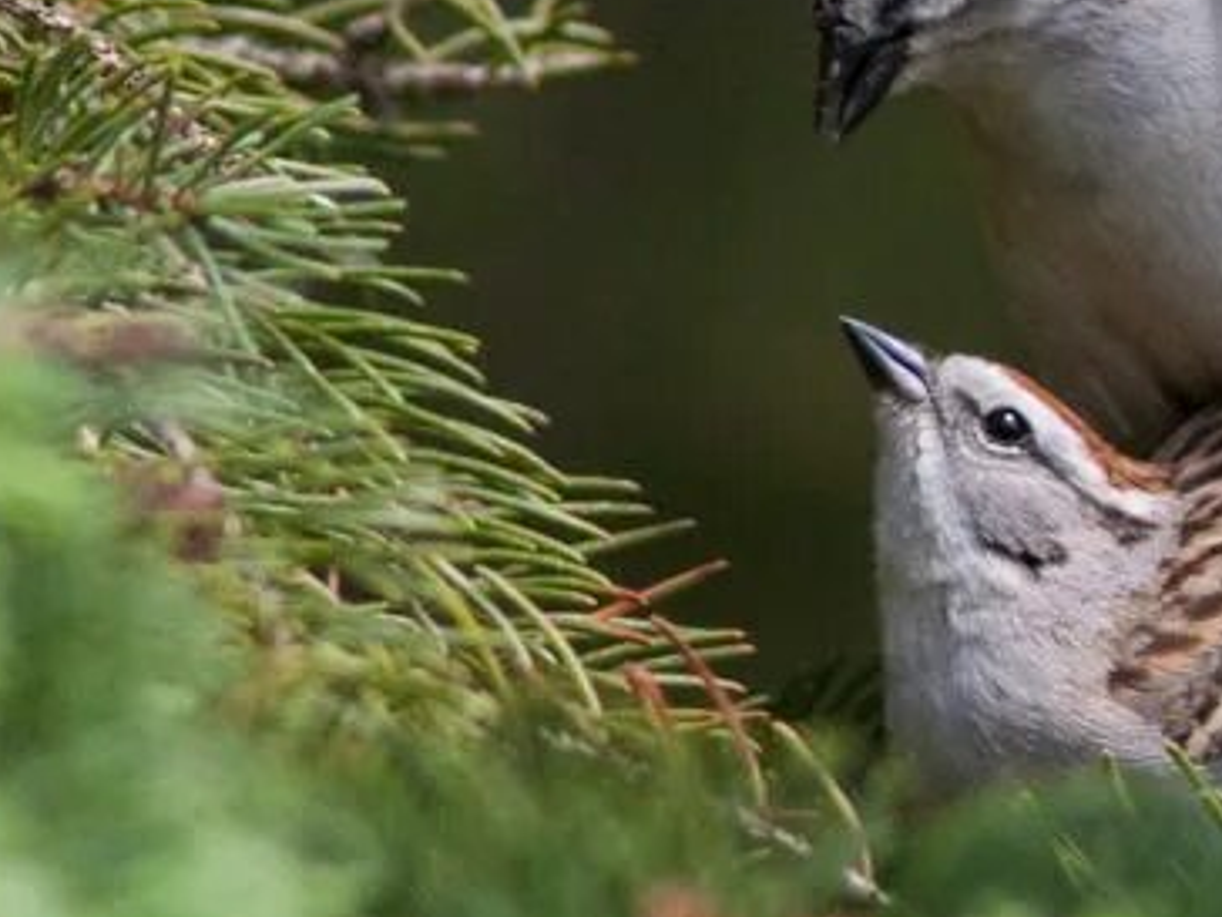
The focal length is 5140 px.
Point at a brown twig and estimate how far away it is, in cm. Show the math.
Pixel: (401, 68)
Opposite edges: (196, 48), (595, 68)
Apparent size = √((595 - 196)² + (68 - 48)²) = 400 px
Physical size ≈ 2.9 cm
Distance from the camera = focal length × physical size / apparent size = 5140 × 2.9 / 400 = 37.3 cm
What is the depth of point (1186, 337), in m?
0.43
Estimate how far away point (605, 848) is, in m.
0.25
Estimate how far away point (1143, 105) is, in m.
0.44
